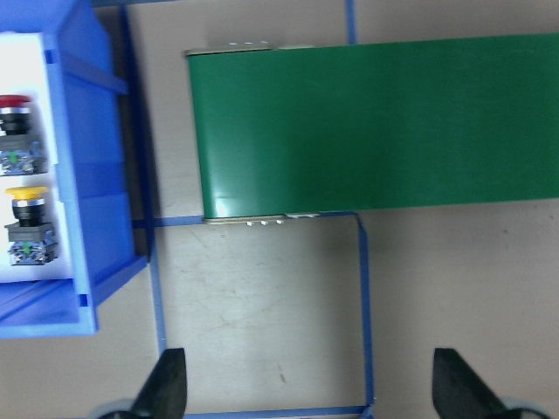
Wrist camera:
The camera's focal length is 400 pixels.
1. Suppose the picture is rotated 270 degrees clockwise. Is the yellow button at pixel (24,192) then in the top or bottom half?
Bottom
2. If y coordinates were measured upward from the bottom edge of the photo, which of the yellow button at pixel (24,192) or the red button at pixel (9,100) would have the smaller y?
The yellow button
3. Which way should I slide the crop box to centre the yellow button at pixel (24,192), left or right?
Left
